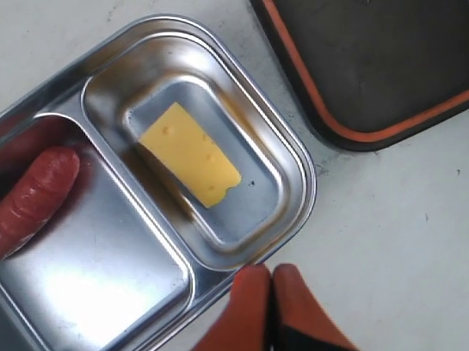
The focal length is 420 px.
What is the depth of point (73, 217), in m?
0.285
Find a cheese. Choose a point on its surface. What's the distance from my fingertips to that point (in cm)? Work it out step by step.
Where the fingertips would meet: at (272, 298), depth ≈ 12.0 cm
Cheese: at (176, 140), depth ≈ 25.3 cm
Ahead = object depth − fingertip depth = 25.3 − 12.0 = 13.3 cm
Right of the fingertips ≈ -5.5 cm
Down from the fingertips ≈ -5.9 cm
Distance = √(ahead² + right² + down²) = √(13.3² + (-5.5)² + (-5.9)²) = 15.6 cm
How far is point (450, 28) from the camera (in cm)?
30.8
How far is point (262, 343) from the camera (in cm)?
7.9
